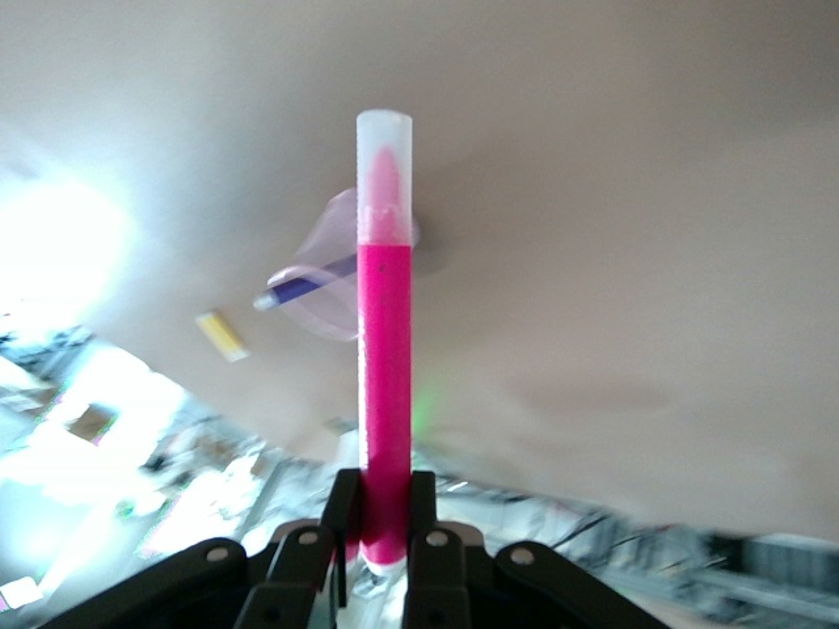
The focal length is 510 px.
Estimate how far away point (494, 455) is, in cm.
85.4
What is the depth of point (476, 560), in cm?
11.6
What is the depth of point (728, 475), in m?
0.594
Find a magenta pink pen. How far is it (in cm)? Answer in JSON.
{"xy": [383, 130], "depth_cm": 13.5}
